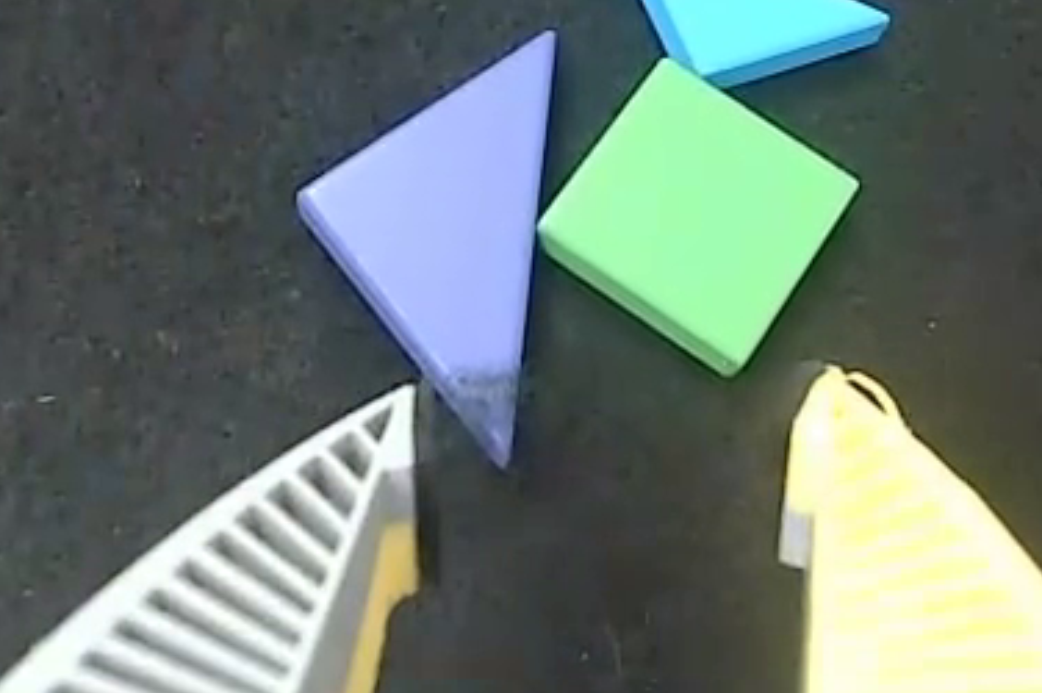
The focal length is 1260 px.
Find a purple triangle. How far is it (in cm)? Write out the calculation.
Pixel: (450, 225)
Edges: (308, 226), (534, 250)
Size in pixels = √((534 - 308)² + (250 - 226)²) = 227 px
Real size ≈ 3.2 cm
Distance = focal length · real size / size in pixels = 1260 · 3.2 / 227 = 17.8 cm
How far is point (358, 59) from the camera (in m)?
0.196
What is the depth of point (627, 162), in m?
0.182
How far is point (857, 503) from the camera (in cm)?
11.4
